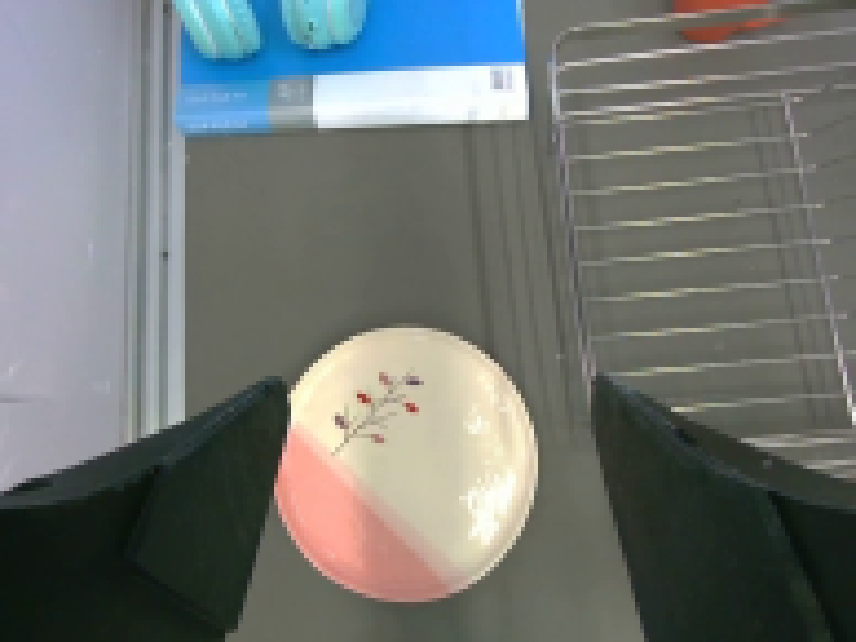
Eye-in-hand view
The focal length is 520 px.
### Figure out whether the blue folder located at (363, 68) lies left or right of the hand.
Hmm, left.

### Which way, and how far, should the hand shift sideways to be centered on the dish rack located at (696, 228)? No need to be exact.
Roughly 22 centimetres to the right for the dish rack located at (696, 228).

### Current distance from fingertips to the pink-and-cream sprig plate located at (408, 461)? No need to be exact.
Close to 28 centimetres.

